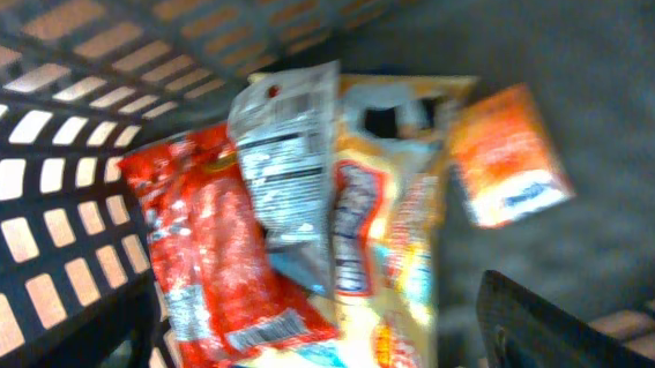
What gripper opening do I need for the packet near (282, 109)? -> 49mm
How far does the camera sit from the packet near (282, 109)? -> 213mm
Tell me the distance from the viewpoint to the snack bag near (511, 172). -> 223mm
